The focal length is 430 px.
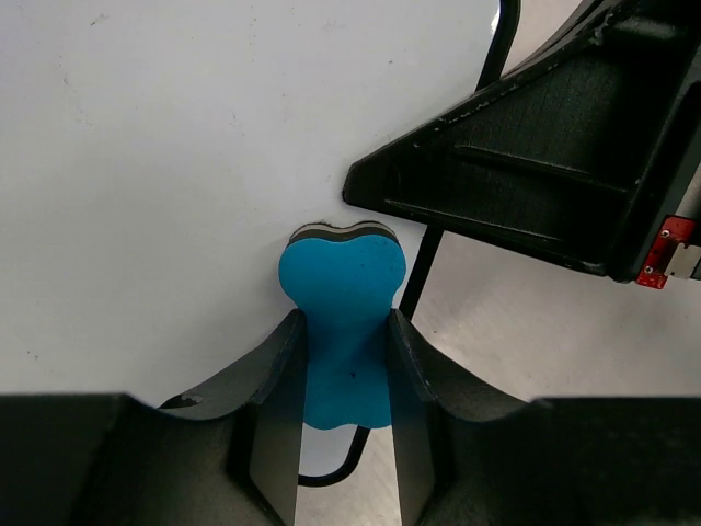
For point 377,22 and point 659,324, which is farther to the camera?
point 659,324

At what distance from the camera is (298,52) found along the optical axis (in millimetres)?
123

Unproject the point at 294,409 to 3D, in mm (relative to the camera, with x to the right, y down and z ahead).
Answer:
(-14, 34, 104)

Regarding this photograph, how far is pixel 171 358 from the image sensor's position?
164 millimetres

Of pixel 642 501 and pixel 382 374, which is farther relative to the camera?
pixel 382 374

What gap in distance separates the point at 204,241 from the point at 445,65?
94 mm

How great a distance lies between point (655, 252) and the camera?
113mm

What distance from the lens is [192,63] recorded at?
0.12 meters

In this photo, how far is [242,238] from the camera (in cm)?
14.4

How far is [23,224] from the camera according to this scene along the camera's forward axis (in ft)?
0.48

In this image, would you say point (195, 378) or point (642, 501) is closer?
point (642, 501)

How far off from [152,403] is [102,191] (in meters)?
0.09

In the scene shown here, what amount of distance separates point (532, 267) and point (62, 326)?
0.24m

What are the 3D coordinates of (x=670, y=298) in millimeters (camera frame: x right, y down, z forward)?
(197, 18, 263)

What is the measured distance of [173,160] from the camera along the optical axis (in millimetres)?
136

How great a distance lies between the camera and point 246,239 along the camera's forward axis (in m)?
0.14

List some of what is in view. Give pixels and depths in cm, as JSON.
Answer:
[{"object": "blue eraser", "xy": [341, 275], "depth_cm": 13.1}]

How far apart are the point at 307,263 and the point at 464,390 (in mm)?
66
